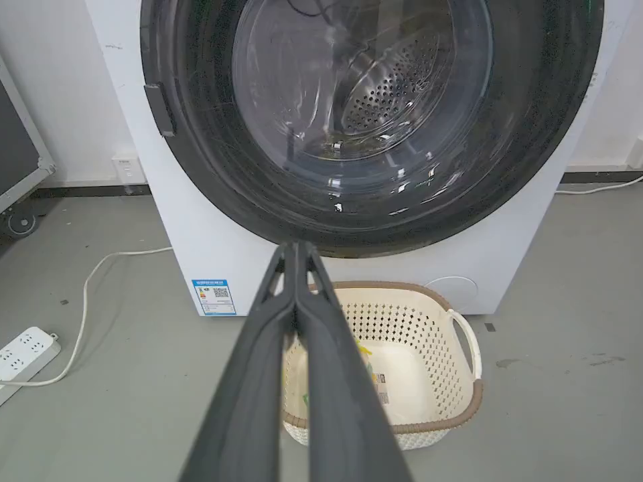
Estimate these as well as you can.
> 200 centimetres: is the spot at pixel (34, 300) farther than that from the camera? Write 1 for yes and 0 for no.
0
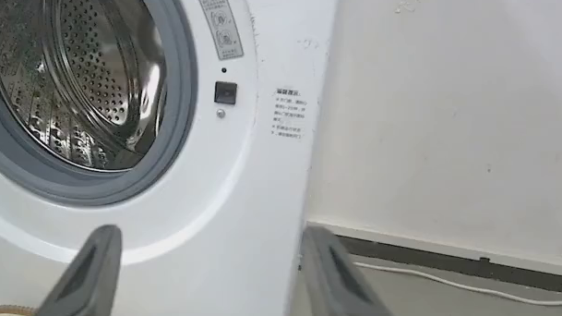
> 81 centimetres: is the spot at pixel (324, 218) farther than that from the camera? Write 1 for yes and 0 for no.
1
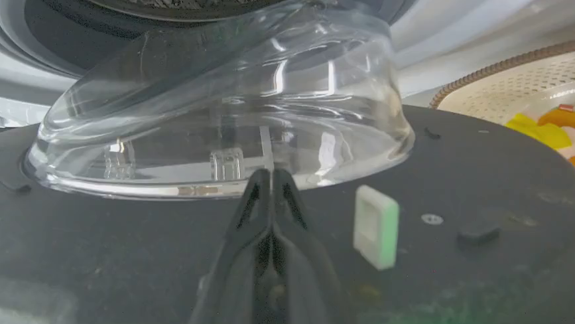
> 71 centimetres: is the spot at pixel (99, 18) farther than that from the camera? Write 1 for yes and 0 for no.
0
